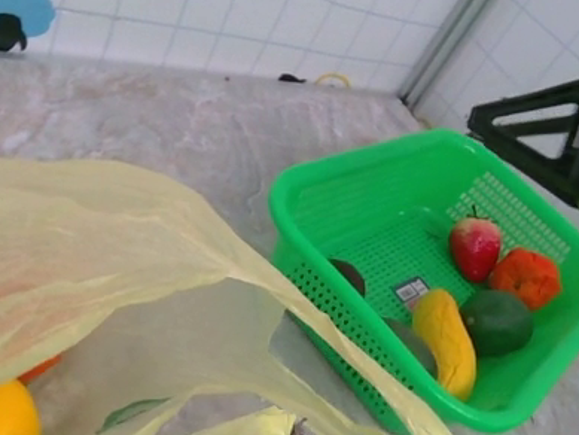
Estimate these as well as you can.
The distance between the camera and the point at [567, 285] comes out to 640 mm.
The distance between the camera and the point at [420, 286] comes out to 620 mm.
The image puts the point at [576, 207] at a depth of 365 mm.
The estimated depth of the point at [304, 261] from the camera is 442 mm.
